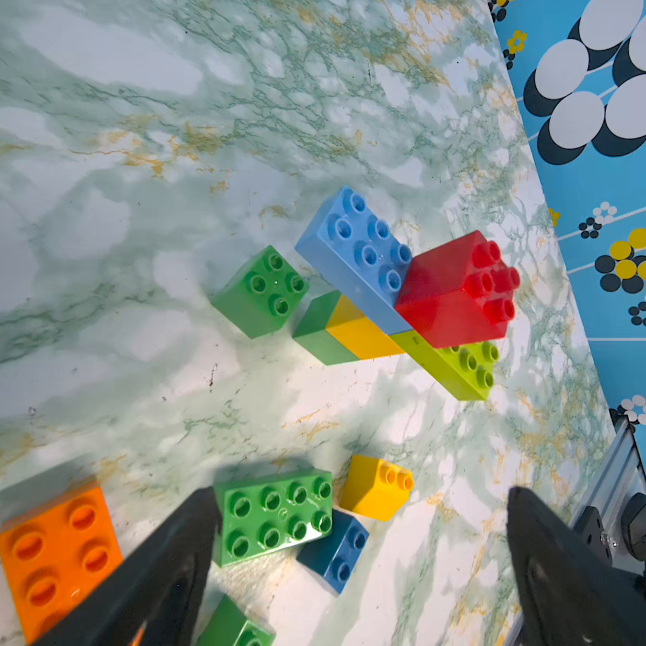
Say whether the green square brick @ (311, 335) is left of the gripper. Write 1 for yes and 0 for no.
1
Is the yellow brick @ (379, 483) to the gripper's left or to its right?
right
Tell me the along-axis distance from the gripper's tips to the yellow brick @ (379, 483). I need it in metres. Just the number.
0.091
How far in front of the end effector tip, along its axis, is the green square brick @ (311, 335) in metres? Just the number.
0.129
